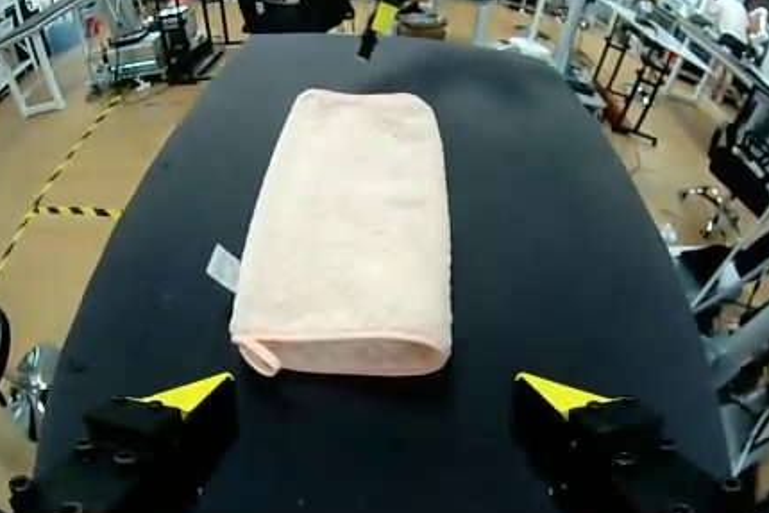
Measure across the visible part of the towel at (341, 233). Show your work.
Real size ~ 17.5 cm
Edge pixels: (247, 233), (449, 233)
Size in pixels = 449 - 247 = 202 px
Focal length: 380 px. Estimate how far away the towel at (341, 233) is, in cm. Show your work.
Distance from the camera = focal length * real size / size in pixels = 380 * 17.5 / 202 = 32.9 cm
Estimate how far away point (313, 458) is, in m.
0.237
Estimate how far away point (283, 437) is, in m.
0.245
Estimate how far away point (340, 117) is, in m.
0.434
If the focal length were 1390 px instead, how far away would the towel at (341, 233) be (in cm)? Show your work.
Distance from the camera = focal length * real size / size in pixels = 1390 * 17.5 / 202 = 120.4 cm
